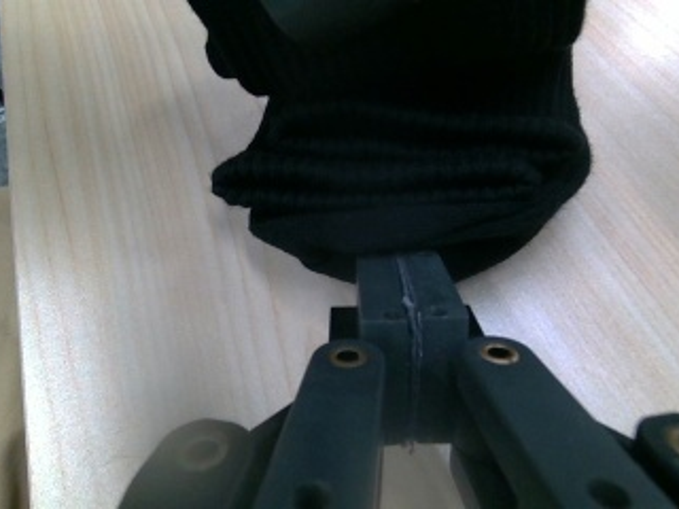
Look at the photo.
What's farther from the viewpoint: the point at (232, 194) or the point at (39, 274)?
point at (39, 274)
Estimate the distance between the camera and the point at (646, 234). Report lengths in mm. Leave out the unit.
117
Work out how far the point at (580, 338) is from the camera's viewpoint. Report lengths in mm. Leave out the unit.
107
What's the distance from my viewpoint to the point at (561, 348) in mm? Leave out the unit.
106
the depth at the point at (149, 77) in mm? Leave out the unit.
164
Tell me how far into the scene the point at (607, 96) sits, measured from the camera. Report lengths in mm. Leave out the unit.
138
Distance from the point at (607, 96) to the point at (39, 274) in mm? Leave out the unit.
176
